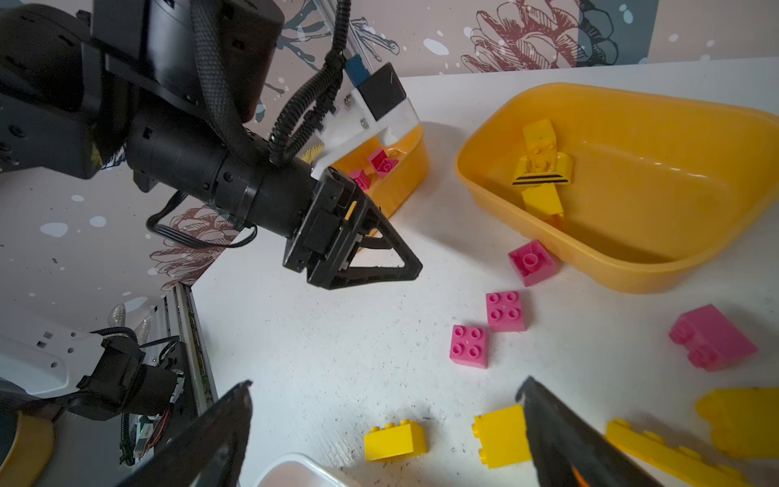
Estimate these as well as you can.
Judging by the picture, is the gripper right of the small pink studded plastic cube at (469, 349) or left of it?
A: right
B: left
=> B
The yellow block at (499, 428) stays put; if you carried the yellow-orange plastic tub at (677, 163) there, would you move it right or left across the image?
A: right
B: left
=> B
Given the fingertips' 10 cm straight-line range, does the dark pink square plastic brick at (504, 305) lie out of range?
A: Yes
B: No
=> A
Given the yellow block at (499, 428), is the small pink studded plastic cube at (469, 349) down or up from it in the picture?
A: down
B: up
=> B
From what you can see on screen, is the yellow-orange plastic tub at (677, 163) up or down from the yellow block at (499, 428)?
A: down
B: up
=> B
